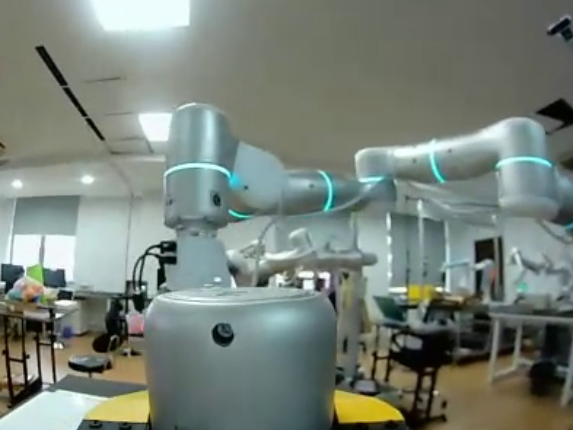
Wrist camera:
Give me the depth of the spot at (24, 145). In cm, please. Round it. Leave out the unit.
281

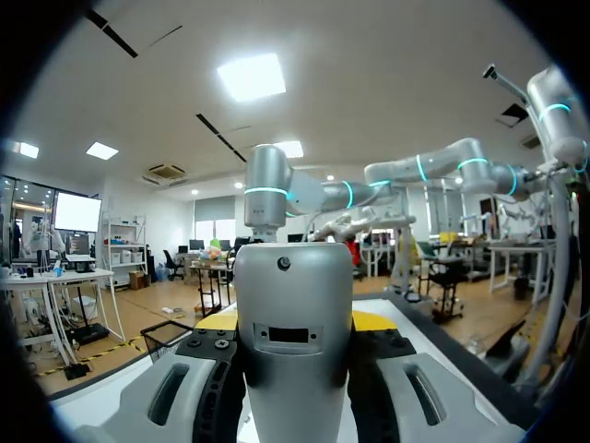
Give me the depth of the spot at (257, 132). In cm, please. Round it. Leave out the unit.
267

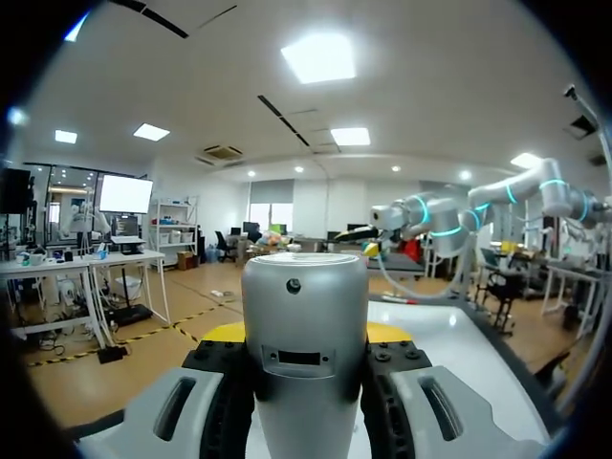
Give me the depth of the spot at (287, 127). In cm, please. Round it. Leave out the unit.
289

